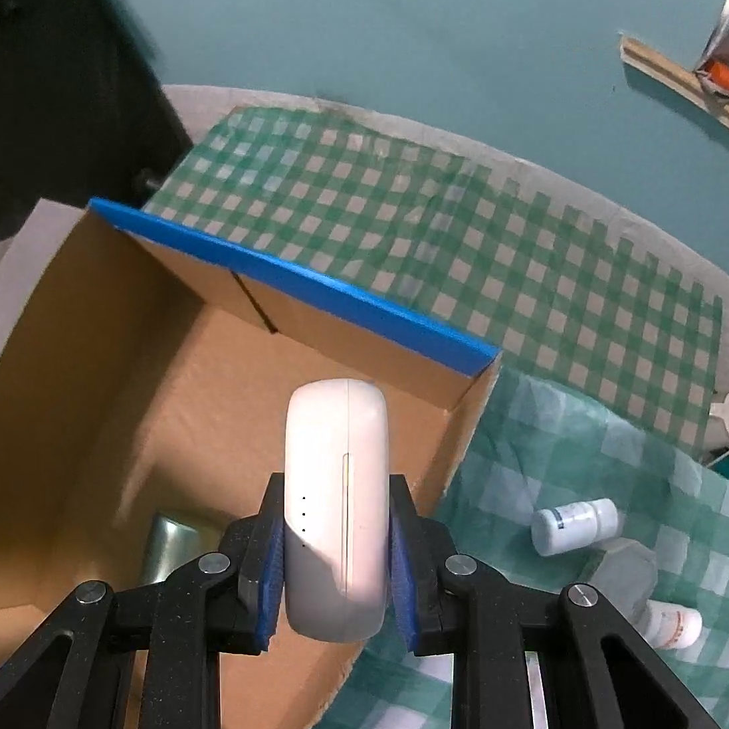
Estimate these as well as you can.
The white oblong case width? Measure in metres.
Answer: 0.026 m
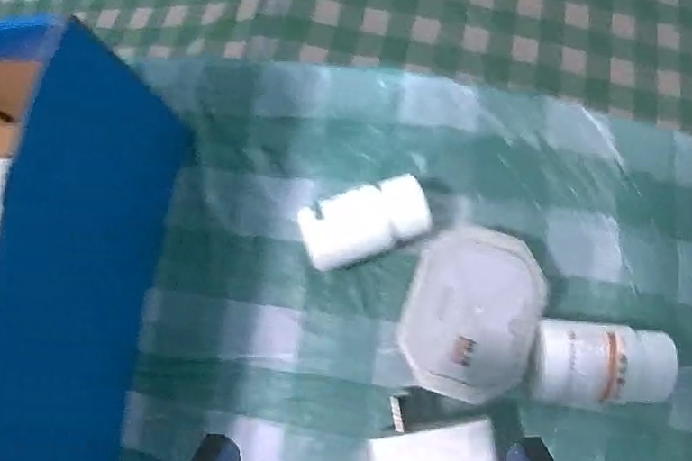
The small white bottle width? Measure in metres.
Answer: 0.028 m
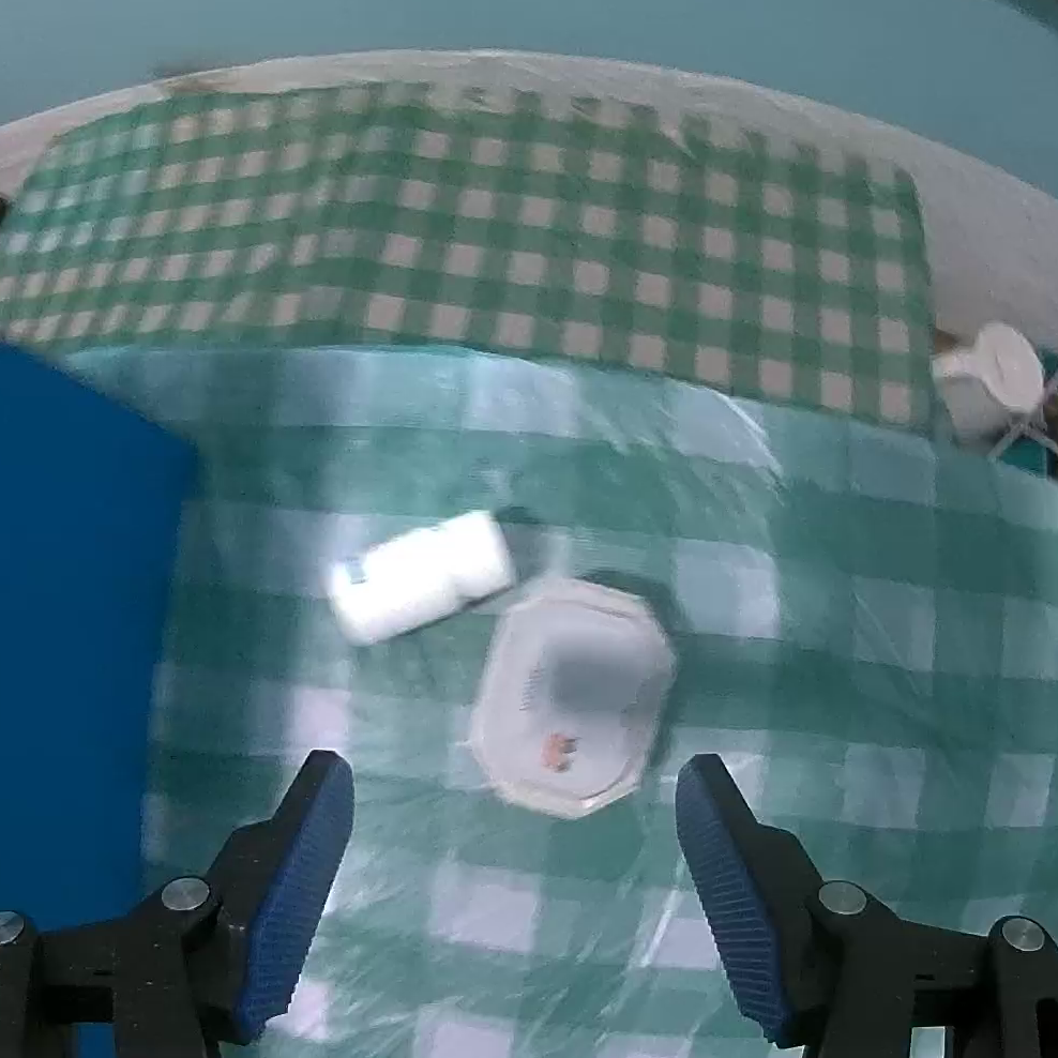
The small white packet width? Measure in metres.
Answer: 0.028 m
